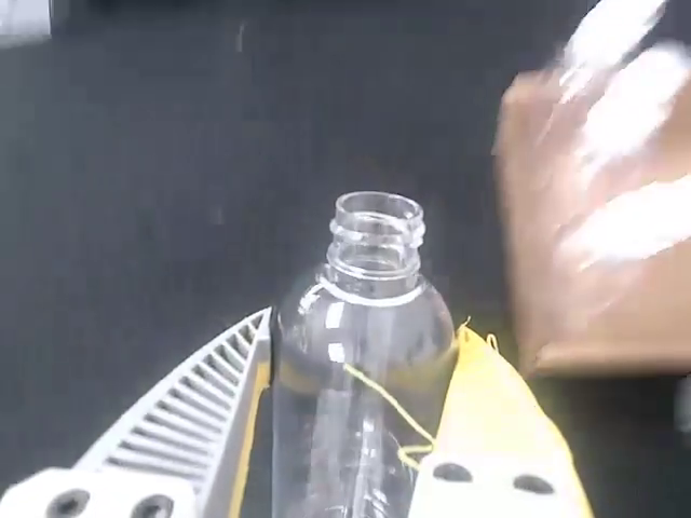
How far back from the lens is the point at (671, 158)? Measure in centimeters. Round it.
It's roughly 30 centimeters from the lens.
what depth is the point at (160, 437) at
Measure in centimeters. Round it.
The camera is 9 centimeters from the point at (160, 437).
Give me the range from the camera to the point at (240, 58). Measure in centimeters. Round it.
Looks like 42 centimeters.
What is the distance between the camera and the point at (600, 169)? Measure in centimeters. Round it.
Close to 30 centimeters.
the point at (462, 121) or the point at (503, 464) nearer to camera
The closer one is the point at (503, 464).
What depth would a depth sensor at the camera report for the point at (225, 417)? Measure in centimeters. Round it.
Roughly 9 centimeters.
